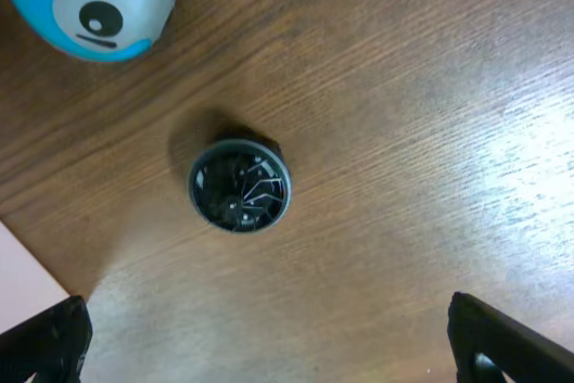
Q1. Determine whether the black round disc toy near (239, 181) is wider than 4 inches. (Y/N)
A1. N

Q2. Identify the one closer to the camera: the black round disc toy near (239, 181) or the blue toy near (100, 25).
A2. Depth-wise, of the black round disc toy near (239, 181) and the blue toy near (100, 25), the nearer is the blue toy.

